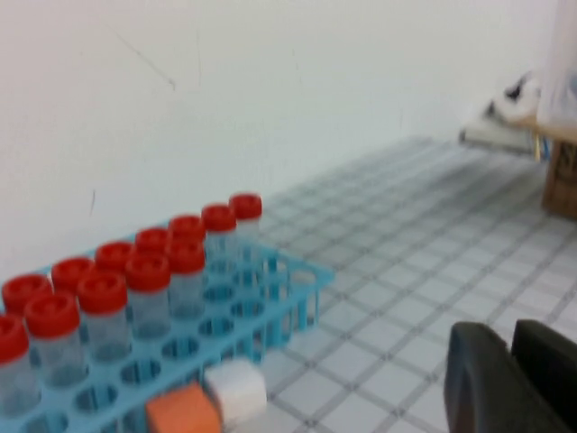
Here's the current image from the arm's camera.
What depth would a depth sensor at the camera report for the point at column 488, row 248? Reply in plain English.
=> The estimated depth of the point at column 488, row 248 from the camera is 0.614 meters.
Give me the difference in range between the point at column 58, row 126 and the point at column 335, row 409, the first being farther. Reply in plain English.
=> The camera's distance to the point at column 58, row 126 is greater than its distance to the point at column 335, row 409 by 0.115 meters.
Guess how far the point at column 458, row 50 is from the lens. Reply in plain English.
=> The point at column 458, row 50 sits 1.053 meters from the camera.
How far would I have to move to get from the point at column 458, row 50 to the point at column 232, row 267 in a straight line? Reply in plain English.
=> From the point at column 458, row 50 to the point at column 232, row 267 it is 0.782 meters.
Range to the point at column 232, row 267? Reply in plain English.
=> The picture puts the point at column 232, row 267 at a depth of 0.468 meters.
